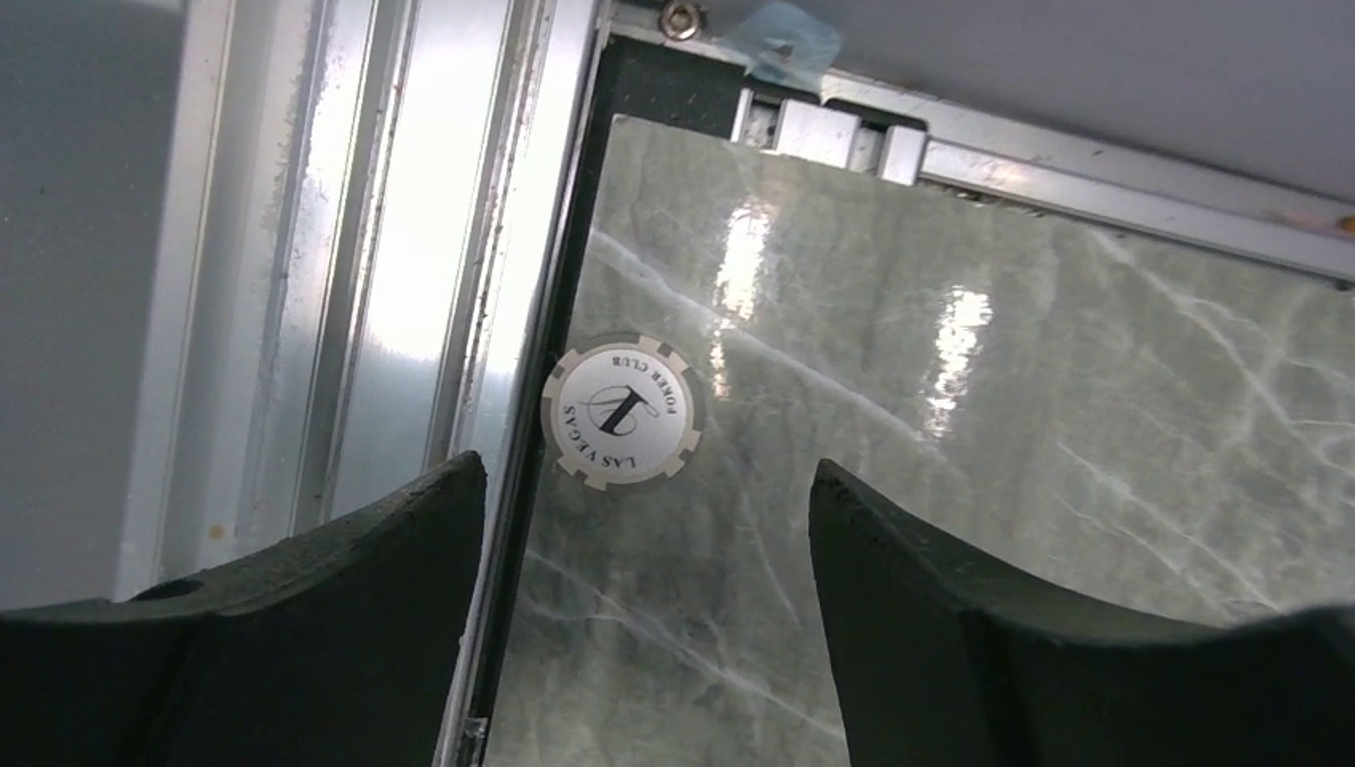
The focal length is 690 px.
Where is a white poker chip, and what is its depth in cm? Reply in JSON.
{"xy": [623, 416], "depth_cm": 17.3}
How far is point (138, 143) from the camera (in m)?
0.155
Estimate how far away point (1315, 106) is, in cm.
17.7
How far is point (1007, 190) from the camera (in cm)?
18.9
